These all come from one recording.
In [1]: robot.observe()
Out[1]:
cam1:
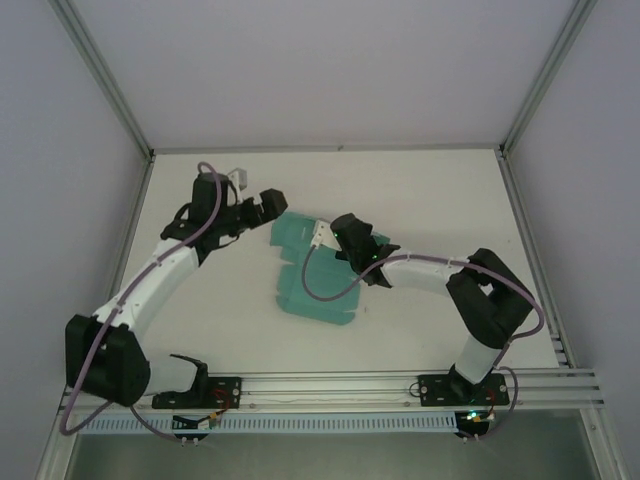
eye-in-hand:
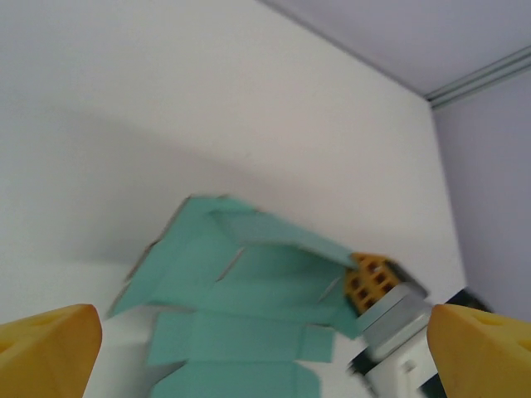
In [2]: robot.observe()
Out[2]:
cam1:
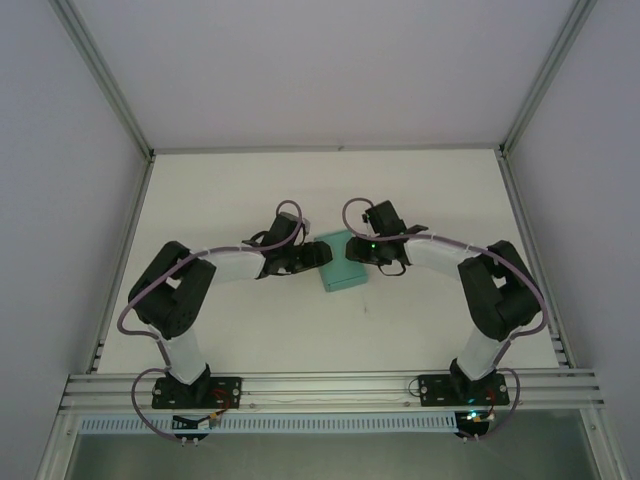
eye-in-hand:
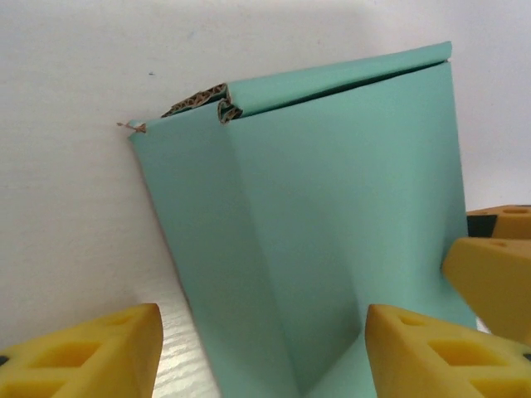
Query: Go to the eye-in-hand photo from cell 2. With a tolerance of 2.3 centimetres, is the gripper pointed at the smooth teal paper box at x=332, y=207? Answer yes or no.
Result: no
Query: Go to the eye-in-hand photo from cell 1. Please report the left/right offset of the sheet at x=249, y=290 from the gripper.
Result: 1.6 centimetres left
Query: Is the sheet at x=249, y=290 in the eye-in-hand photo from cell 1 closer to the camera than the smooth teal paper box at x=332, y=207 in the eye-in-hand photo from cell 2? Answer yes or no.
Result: no
